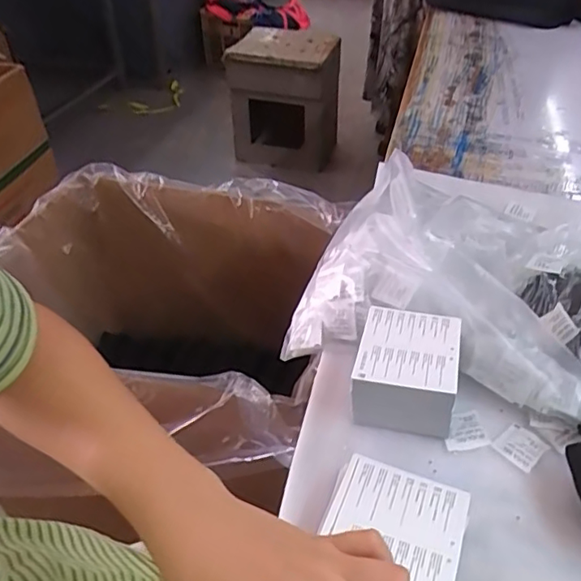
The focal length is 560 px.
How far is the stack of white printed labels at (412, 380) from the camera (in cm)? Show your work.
Edges: (414, 312), (397, 431)
Actual size ≈ 11.3 cm
Size in the image = sqrt((414 - 397)^2 + (431 - 312)^2) = 120 px
Distance = focal length * actual size / size in the image = 560 * 11.3 / 120 = 52.7 cm
